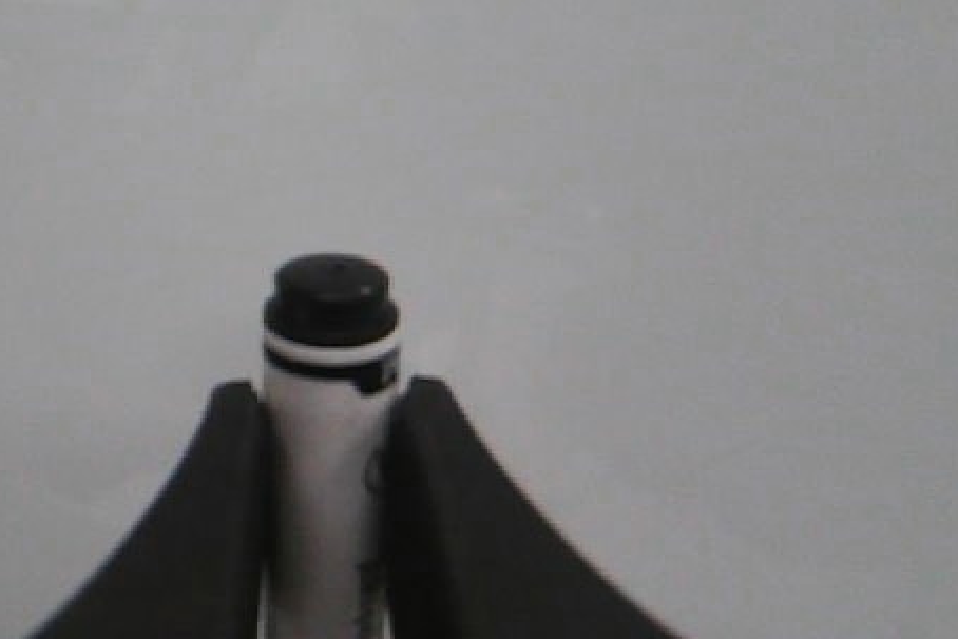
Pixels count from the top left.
> Quick check: width of the black cap (millimetres)?
about 13 mm
> How far away does the black cap sit from the point where this was shot (millimetres)?
about 109 mm
